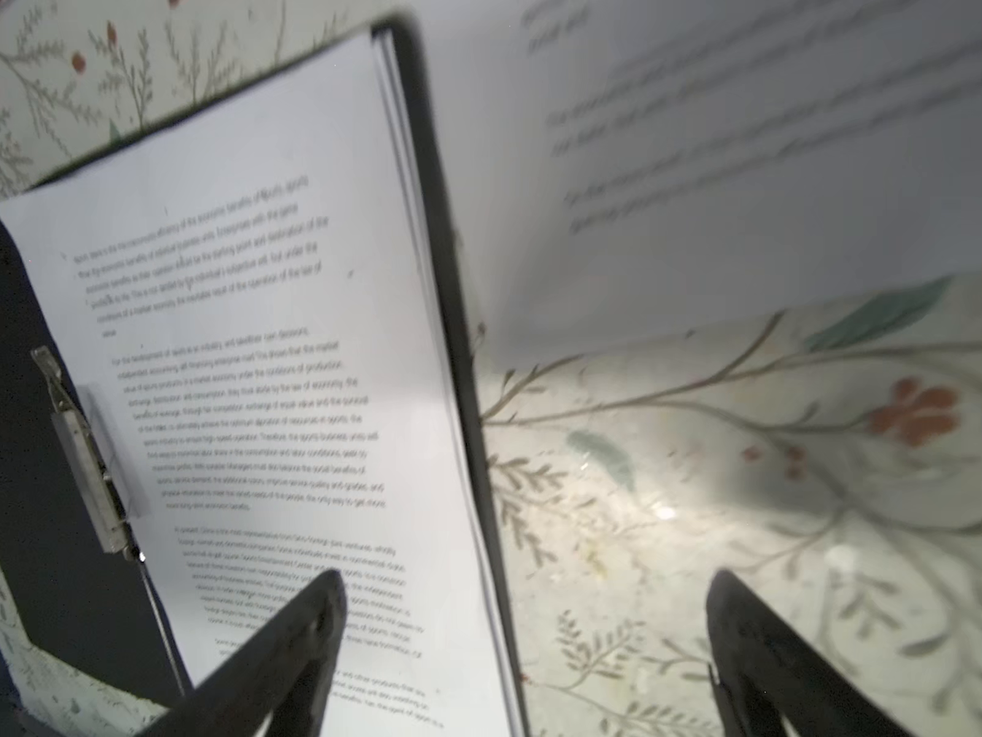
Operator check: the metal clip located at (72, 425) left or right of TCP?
left

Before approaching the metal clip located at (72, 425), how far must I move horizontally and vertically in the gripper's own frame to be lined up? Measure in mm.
left 231, then down 36

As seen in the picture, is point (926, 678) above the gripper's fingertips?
no

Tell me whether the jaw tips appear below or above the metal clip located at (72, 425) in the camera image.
below

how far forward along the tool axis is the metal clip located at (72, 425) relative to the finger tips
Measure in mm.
115

